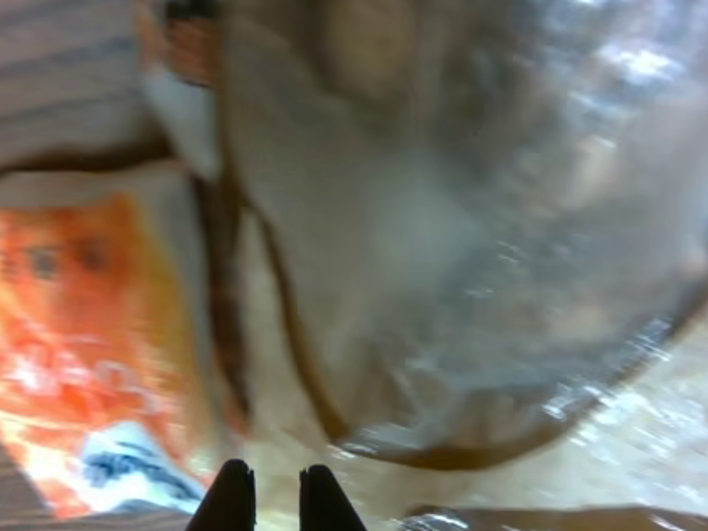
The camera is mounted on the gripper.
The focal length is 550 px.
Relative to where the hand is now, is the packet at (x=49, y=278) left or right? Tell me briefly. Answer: Measured against the claw, the packet at (x=49, y=278) lies left.
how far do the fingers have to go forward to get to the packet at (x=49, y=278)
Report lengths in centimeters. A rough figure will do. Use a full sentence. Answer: Along the tool axis, the packet at (x=49, y=278) sits beyond the tool tip by 1 cm.
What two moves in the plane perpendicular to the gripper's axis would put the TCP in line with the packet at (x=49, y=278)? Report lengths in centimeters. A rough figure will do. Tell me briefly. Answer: Go 4 cm left and 4 cm up.
